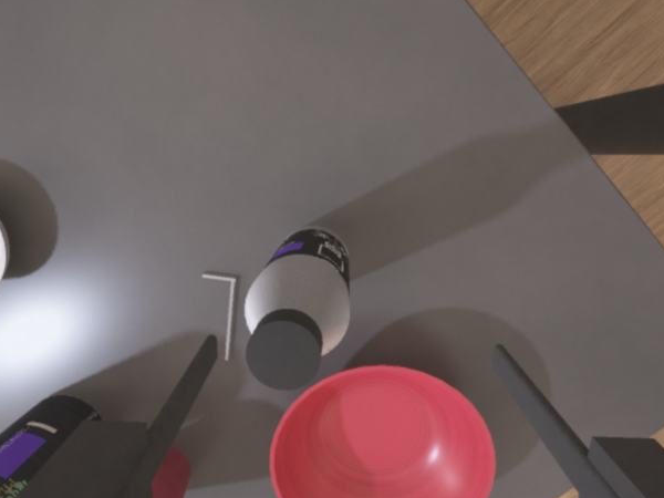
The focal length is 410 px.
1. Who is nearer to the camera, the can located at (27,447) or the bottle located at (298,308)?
The bottle is nearer the lens.
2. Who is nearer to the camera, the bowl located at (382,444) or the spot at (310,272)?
The spot at (310,272) is nearer the lens.
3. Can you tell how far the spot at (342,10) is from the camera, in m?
It's roughly 0.270 m from the lens.
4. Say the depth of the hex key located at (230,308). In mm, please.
Maybe 316 mm.
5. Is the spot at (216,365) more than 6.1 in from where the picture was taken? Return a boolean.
true
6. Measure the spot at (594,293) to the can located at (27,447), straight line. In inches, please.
16.5 in or so.
